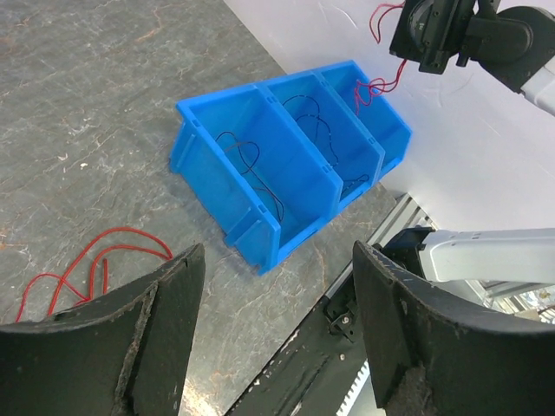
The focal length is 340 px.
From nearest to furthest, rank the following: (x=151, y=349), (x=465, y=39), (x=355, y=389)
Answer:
(x=151, y=349) → (x=465, y=39) → (x=355, y=389)

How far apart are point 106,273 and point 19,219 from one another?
11.0 cm

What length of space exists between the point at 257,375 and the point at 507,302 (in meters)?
0.66

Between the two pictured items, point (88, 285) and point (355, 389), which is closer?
point (88, 285)

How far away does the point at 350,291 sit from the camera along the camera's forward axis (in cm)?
55.2

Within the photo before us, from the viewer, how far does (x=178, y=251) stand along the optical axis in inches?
17.66

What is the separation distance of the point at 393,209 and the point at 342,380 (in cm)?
39.0

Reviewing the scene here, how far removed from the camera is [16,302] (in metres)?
0.34

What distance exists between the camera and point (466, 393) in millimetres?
62

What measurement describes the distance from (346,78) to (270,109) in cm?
30.3

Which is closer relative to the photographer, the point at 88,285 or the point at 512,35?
the point at 512,35

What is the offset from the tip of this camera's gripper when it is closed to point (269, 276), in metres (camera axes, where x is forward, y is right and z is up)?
(0.353, -0.018, -0.081)

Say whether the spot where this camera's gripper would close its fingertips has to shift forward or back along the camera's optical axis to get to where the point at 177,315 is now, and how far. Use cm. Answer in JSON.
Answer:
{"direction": "back", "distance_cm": 4.0}

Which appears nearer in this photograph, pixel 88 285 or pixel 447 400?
pixel 447 400

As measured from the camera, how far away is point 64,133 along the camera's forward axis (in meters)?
0.44

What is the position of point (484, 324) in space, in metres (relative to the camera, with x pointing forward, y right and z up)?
(0.064, 0.038, -0.022)

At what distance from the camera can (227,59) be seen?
69.1 cm

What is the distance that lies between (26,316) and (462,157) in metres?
0.74

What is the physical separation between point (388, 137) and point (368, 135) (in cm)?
14.7

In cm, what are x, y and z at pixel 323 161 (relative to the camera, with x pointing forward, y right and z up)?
(51.0, 6.0, 7.1)

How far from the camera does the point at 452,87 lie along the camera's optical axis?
0.64 metres

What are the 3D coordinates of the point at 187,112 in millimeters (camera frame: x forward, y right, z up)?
(422, -118, 120)

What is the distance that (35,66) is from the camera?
1.533ft

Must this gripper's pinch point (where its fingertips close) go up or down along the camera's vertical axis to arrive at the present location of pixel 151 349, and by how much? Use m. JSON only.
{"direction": "down", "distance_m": 0.017}

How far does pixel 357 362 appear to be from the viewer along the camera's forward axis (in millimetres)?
504

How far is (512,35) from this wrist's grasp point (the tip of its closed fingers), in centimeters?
32.2

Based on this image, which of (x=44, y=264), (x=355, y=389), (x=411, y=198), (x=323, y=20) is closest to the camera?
(x=44, y=264)
